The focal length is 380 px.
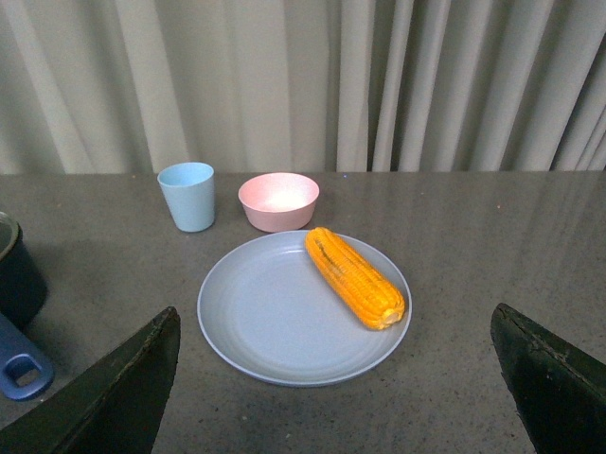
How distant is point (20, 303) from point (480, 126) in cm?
75.5

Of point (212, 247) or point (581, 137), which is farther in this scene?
point (581, 137)

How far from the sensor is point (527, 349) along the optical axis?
8.5cm

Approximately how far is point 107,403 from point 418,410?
313mm

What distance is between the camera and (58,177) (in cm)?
71.6

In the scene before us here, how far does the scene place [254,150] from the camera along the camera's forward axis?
706 millimetres

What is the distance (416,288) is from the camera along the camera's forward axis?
0.450 metres

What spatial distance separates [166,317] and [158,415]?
0.89 inches

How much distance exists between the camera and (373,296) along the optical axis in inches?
14.77

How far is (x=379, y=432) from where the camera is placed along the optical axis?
12.07 inches

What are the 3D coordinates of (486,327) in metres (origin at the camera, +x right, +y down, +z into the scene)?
(0.195, 0.103, 0.400)

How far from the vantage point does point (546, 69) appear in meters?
0.630

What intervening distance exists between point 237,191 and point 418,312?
385 millimetres

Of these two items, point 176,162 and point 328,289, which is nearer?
point 328,289

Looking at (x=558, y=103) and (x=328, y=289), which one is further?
(x=558, y=103)

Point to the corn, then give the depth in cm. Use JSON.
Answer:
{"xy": [355, 276], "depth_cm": 39.9}

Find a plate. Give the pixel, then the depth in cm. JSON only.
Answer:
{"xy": [257, 323], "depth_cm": 40.0}

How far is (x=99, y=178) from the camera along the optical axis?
712 mm

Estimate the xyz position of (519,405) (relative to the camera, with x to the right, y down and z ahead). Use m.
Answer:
(0.052, 0.042, 0.089)
